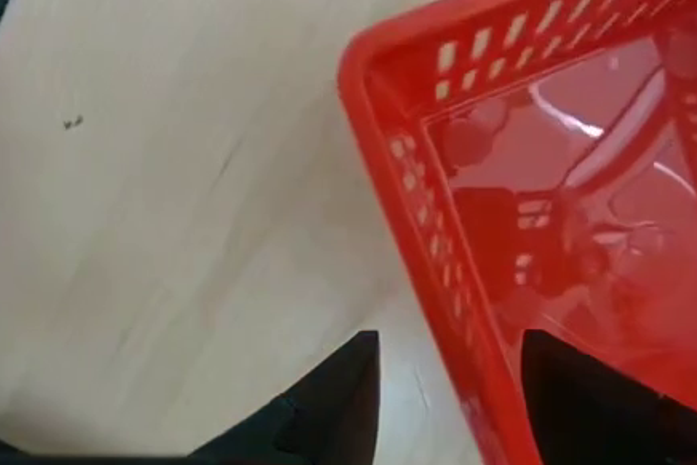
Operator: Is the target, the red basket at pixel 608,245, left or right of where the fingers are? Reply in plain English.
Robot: To line up with the red basket at pixel 608,245, the gripper must shift right.
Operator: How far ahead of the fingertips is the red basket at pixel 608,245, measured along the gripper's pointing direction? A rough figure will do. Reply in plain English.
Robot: Counting only the direction the gripper points, the red basket at pixel 608,245 is ahead of the jaw tips by 2 in.
